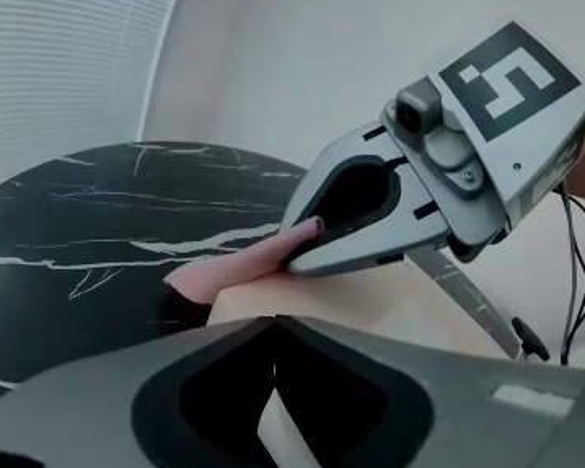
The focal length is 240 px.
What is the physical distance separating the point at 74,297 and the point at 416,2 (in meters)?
1.02

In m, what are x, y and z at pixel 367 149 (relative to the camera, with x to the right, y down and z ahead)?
(0.051, -0.055, 0.154)

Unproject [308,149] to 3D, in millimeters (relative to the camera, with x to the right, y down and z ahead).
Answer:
(65, -320, 894)

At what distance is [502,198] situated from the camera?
0.09m

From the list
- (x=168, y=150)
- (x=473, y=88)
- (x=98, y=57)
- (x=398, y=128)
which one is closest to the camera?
(x=473, y=88)

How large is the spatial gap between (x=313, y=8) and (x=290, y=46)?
0.17 meters

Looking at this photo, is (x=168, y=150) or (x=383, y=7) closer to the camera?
(x=168, y=150)

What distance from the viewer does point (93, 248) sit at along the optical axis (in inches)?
7.10

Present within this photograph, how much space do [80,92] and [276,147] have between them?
2.549ft

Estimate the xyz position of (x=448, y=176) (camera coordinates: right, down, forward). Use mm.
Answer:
(82, -27, 114)

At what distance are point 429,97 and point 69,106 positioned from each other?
3.394ft

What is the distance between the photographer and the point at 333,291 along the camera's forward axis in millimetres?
194

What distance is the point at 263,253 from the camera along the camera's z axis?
0.15 meters

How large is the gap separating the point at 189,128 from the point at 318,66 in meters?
0.69

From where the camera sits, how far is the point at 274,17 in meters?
0.74

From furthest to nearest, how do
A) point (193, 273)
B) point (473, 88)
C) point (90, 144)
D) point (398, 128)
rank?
point (90, 144)
point (193, 273)
point (398, 128)
point (473, 88)

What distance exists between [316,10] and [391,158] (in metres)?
0.92

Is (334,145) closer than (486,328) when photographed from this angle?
Yes

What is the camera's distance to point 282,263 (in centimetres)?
16.4

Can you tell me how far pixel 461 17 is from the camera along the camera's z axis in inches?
19.22

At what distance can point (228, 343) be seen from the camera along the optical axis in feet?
0.28

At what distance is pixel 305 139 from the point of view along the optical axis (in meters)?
0.89

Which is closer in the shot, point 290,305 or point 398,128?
point 398,128
